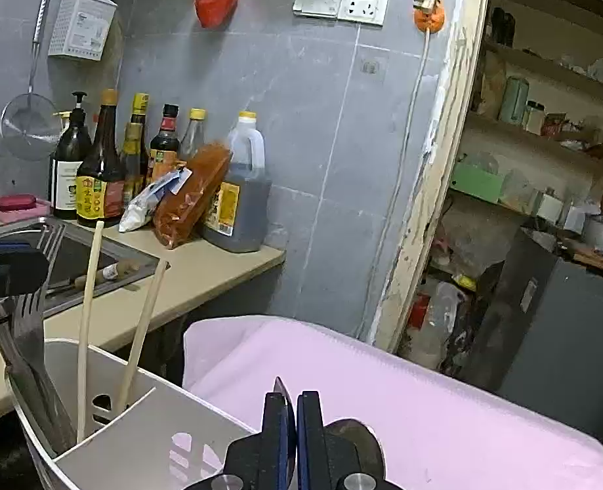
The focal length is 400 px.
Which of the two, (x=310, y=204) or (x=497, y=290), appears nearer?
(x=310, y=204)

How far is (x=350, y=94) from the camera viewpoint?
2.258 ft

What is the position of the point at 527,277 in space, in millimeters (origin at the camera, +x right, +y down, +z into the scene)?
(693, 78, 1093)

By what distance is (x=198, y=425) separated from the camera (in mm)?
181

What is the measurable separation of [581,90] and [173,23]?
186.4 centimetres

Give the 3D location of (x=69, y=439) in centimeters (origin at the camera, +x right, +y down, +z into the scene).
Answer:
(-12.5, 10.1, 17.2)

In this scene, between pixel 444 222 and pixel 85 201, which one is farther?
pixel 444 222

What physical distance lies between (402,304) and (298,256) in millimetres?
219

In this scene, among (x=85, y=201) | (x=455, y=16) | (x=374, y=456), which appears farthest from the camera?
(x=85, y=201)

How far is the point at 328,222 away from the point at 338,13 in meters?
0.401

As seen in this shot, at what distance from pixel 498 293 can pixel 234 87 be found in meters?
1.177

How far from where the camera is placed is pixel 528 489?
29.5 cm

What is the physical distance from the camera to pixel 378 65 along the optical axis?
65.9 centimetres

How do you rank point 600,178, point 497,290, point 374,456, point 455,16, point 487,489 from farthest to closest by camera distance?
point 600,178 → point 497,290 → point 455,16 → point 487,489 → point 374,456

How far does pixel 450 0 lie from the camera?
0.585 metres

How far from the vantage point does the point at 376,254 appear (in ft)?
2.398

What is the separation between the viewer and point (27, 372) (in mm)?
154

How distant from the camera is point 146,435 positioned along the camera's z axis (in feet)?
0.579

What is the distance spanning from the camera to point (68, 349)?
0.604 feet

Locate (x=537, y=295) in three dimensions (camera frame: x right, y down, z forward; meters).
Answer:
(0.650, 0.117, 0.969)

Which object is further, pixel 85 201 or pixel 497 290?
pixel 497 290

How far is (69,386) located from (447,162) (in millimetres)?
663

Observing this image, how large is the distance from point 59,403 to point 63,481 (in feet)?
0.227
